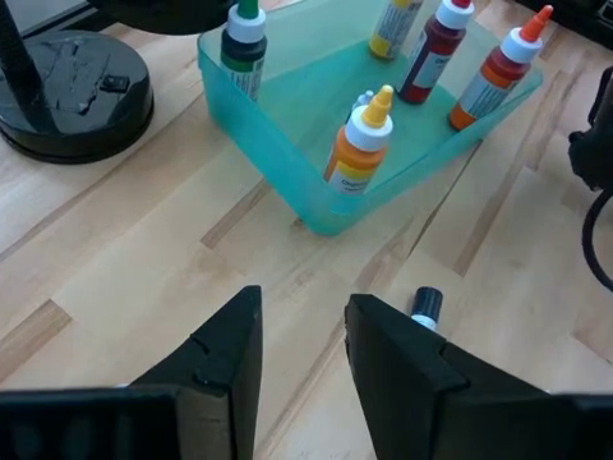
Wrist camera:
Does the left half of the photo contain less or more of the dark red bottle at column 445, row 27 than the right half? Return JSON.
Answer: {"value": "less"}
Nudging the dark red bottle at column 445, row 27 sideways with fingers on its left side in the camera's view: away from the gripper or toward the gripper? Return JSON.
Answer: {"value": "away from the gripper"}
